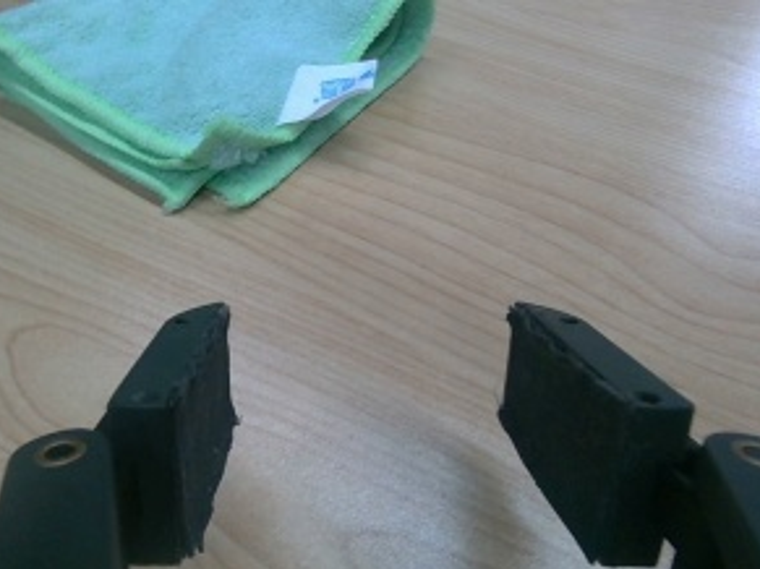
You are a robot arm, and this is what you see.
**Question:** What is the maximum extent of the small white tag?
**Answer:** It comes to about 2.6 centimeters.

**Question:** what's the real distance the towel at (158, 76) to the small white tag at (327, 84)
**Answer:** About 5.9 centimeters.

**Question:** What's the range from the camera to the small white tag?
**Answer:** The camera is 17.9 centimeters from the small white tag.

